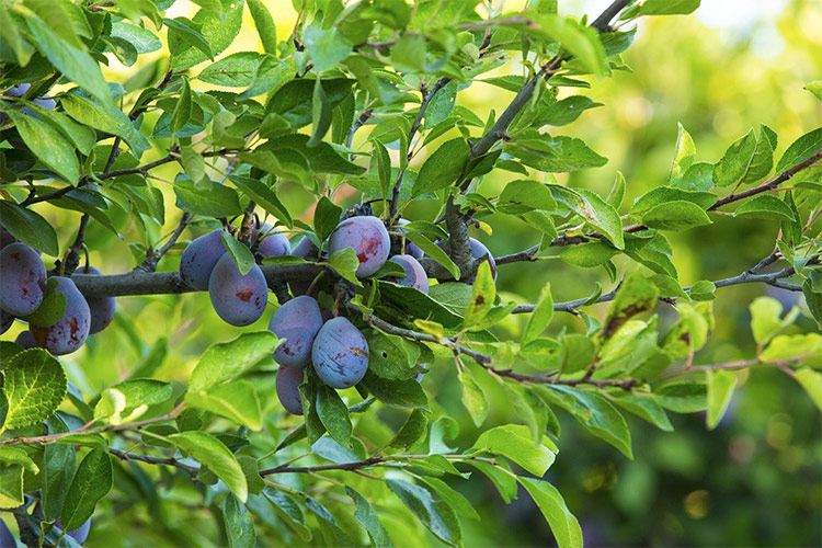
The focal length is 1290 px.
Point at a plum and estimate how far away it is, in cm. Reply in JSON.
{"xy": [67, 323], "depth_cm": 78.7}
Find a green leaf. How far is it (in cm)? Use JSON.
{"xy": [593, 414], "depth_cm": 64.4}
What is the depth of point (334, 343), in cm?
71.4
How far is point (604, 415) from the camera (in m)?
0.645
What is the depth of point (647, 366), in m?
0.620
